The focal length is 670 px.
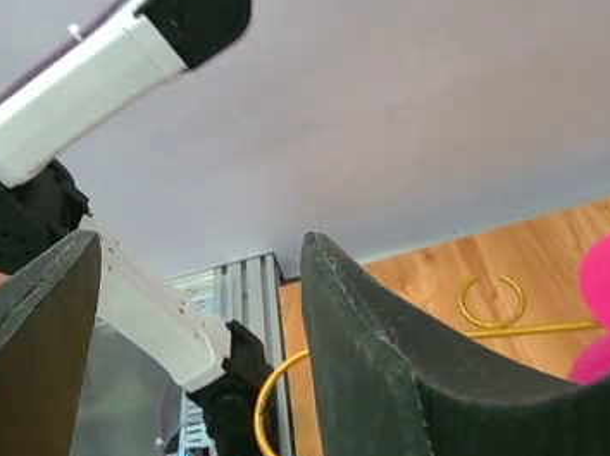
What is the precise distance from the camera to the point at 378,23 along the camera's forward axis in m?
0.795

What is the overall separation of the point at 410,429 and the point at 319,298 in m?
0.059

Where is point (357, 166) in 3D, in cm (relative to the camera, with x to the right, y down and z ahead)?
(6.9, -8.5, 91.5)

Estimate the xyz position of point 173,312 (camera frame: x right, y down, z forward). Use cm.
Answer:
(-12.0, 7.6, 61.0)

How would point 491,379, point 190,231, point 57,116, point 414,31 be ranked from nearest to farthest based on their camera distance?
point 491,379, point 57,116, point 414,31, point 190,231

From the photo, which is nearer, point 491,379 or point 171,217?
point 491,379

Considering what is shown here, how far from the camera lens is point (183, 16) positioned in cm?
41.8

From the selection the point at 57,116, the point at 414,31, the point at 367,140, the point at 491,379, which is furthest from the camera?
the point at 367,140

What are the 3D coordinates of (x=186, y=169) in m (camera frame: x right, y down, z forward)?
(-0.160, -0.079, 0.892)

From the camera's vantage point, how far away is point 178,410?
0.816 metres

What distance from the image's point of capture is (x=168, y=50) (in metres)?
0.432

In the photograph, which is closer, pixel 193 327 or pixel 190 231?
pixel 193 327

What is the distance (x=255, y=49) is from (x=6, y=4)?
300mm

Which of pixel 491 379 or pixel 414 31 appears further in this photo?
pixel 414 31

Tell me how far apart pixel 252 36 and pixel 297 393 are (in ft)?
1.382

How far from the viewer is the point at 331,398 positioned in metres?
0.114

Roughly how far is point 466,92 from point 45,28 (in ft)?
1.726

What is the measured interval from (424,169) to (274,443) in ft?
1.351

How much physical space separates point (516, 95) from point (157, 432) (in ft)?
1.990

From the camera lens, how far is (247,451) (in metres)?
0.716

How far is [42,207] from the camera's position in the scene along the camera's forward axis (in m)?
0.516

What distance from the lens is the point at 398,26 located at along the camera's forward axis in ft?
2.627

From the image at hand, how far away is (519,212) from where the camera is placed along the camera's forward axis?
3.237 ft
